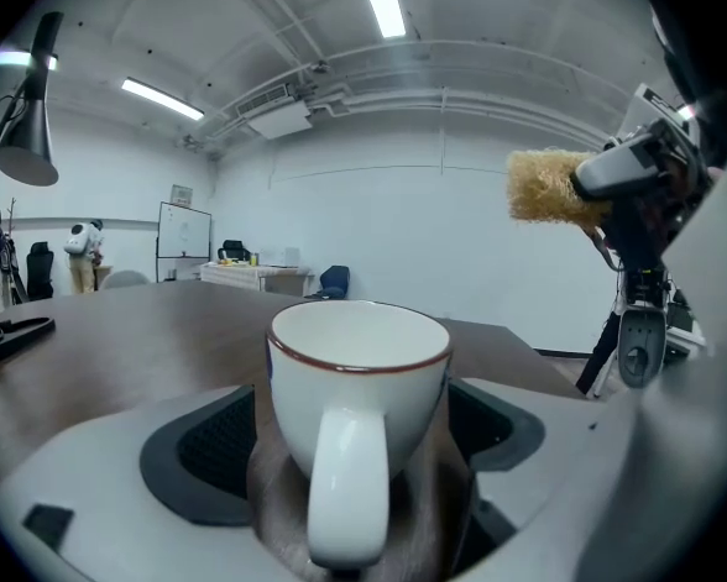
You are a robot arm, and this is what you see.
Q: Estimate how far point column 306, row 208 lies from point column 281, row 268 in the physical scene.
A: 1.0 m
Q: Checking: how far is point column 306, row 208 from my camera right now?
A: 2.4 m
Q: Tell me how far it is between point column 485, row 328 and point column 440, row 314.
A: 1.9 m
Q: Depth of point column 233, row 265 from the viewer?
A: 1.8 m
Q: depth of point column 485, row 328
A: 0.4 m
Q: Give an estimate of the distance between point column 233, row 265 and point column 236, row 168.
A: 2.5 m
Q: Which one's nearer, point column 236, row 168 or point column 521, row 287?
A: point column 521, row 287
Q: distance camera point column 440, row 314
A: 2.1 m
